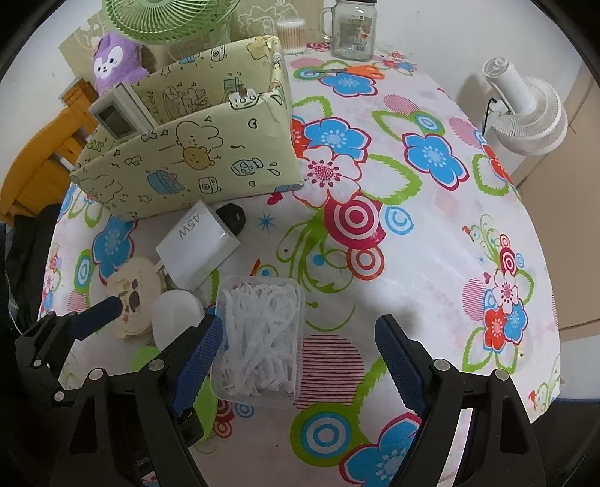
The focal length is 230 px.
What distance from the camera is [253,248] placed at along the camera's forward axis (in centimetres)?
18.5

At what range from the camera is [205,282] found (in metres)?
0.178

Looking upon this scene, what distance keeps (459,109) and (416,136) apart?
0.151 meters

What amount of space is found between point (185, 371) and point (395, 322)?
95 millimetres

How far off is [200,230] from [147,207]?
83mm

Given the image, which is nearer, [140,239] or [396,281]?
[396,281]

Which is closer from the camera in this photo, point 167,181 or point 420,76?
point 167,181

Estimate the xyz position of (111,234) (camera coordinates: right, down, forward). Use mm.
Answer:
(-220, -26, 206)

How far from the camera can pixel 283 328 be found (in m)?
0.146

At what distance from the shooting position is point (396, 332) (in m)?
0.094

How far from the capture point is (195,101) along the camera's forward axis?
0.215 m

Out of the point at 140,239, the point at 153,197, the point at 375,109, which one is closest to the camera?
the point at 153,197

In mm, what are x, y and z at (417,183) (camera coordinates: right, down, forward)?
(115, -71, 193)

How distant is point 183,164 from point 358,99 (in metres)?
0.238

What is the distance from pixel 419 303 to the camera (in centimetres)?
15.8

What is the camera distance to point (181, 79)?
182 millimetres

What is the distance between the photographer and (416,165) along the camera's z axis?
201 mm

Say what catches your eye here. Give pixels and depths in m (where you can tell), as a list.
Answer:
- pale green cartoon-print box (195, 157): 0.138 m
- cotton swab tub (290, 32)
- round white case (176, 311): 0.156 m
- beige round mirror (131, 295)
- small plug (197, 245): 0.157 m
- glass jar (352, 29)
